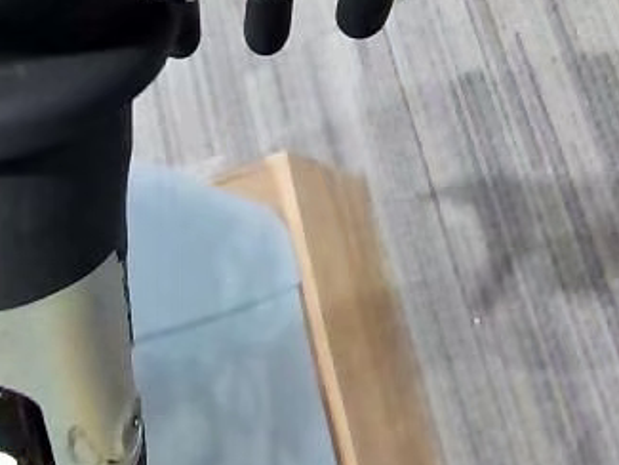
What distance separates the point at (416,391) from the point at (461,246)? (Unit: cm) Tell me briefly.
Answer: About 14.8 centimeters apart.
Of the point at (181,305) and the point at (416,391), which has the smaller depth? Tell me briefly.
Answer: The point at (181,305) is nearer the lens.
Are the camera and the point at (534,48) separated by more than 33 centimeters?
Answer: Yes
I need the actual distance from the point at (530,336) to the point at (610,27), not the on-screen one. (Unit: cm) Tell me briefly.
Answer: My estimate is 28.1 centimeters.
